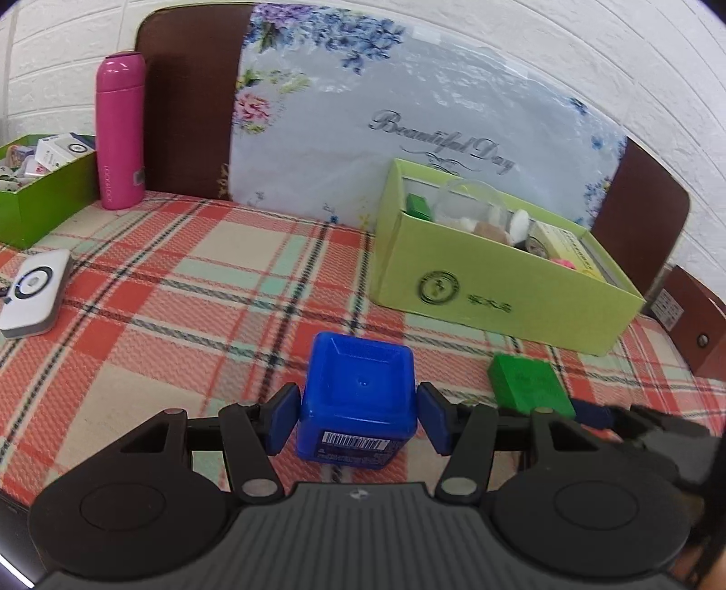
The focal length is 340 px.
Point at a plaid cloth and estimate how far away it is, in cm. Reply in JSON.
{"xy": [198, 306], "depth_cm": 24.0}
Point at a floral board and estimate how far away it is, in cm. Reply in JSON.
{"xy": [339, 90], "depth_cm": 31.0}
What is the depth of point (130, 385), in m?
0.174
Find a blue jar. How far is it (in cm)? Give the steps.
Pixel: (359, 398)
Endpoints: (304, 393), (415, 412)
Apparent size = sqrt((415 - 304)**2 + (412 - 393)**2) = 113 px
Actual size ~ 4.8 cm
Distance from the camera = focal length * actual size / apparent size = 340 * 4.8 / 113 = 14.4 cm
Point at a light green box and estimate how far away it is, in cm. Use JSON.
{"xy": [437, 271], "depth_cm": 26.1}
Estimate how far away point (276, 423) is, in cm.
10.8
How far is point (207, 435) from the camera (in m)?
0.090
